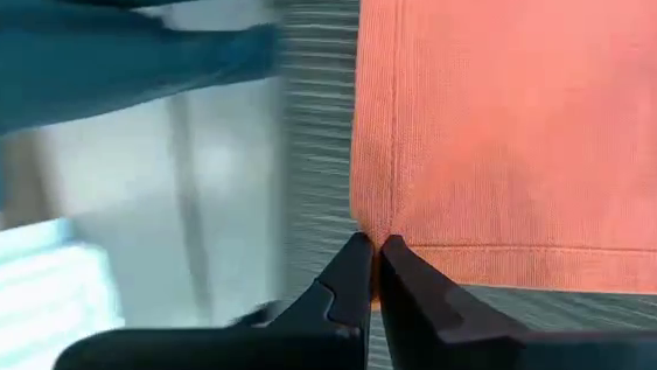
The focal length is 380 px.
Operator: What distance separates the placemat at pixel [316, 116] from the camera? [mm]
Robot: 224 mm.
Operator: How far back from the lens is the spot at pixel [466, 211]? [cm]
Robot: 13.5 cm.
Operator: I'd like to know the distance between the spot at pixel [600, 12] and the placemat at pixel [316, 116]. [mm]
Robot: 141 mm.
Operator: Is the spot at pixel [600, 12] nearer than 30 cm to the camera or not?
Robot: Yes.
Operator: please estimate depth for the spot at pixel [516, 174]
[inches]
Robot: 5.4 in.
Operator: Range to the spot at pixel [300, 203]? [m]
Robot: 0.243 m.
